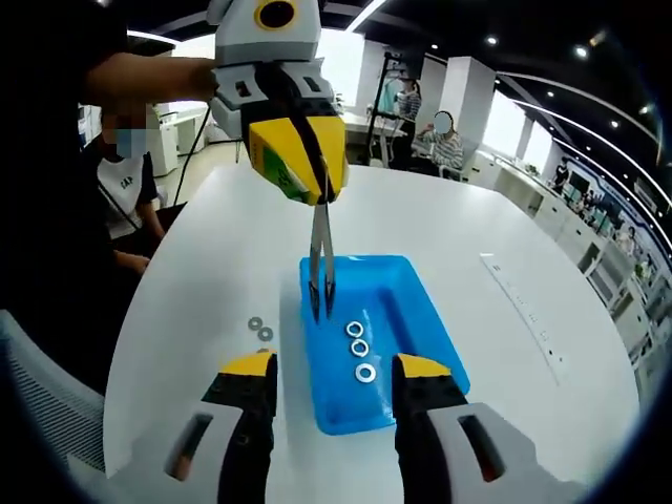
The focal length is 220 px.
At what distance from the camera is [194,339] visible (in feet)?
0.606

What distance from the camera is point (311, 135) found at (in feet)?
0.319

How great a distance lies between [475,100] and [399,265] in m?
4.411

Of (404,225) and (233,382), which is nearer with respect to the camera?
(233,382)

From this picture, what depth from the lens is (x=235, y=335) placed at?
0.200 m

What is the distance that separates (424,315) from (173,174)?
11.132ft

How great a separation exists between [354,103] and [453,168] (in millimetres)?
2670

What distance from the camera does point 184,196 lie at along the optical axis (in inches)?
72.82

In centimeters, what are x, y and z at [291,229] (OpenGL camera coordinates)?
(-7.4, 4.4, -35.3)

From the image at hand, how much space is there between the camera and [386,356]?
0.204 m

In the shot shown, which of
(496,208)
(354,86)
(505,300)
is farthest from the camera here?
(354,86)

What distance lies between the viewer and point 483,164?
2.440 m

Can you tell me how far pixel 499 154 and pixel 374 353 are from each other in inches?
212.23

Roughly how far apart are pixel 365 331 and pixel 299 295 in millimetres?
86

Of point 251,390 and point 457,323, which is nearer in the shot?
point 251,390

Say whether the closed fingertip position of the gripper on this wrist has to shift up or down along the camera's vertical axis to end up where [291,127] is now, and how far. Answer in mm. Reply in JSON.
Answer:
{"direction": "up", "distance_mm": 123}

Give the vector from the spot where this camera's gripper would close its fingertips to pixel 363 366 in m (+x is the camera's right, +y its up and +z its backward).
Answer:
(0.021, -0.042, -0.065)

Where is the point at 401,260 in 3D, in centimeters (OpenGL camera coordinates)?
(7.4, -0.5, -24.7)

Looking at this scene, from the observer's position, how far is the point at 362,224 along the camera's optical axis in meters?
0.393

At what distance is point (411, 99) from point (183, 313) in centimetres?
214.6

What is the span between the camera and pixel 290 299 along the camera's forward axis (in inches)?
9.76

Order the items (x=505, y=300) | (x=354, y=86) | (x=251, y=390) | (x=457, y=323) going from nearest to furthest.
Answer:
(x=251, y=390)
(x=457, y=323)
(x=505, y=300)
(x=354, y=86)

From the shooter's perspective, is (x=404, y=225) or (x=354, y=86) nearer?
(x=404, y=225)

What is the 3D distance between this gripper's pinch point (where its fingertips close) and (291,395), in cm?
8.4

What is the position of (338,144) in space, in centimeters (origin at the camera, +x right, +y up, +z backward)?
(0.1, 5.4, -9.7)

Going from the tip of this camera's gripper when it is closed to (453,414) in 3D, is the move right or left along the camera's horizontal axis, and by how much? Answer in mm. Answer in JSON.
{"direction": "right", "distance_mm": 35}

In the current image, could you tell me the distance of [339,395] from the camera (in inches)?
6.66
